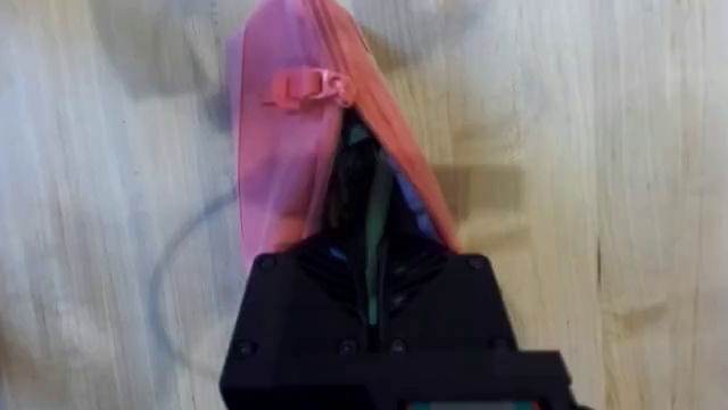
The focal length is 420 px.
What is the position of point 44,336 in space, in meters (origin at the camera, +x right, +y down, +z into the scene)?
(-0.207, 0.088, 0.265)

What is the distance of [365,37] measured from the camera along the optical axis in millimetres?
255

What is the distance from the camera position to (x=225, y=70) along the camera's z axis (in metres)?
0.25

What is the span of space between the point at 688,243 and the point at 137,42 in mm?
374

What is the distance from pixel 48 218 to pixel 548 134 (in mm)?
318

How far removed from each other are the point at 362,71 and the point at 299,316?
10.8cm

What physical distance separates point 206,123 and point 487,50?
179 mm

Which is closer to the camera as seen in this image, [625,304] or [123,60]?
[123,60]

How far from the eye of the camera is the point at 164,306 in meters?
0.27

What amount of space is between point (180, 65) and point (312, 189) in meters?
0.13

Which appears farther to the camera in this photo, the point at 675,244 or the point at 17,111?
the point at 675,244

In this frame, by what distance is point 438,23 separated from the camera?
25.5cm

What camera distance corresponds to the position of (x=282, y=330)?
12.5 cm

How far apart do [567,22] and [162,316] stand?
31.6 centimetres

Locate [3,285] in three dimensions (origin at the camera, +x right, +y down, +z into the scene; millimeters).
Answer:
(-229, 54, 261)

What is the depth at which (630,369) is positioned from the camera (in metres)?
0.28

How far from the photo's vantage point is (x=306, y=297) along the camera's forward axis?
5.52 inches

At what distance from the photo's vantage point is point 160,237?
10.31 inches

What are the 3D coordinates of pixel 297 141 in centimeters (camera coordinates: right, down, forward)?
(-3.3, -2.6, 19.1)

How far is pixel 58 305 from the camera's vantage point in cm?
26.4
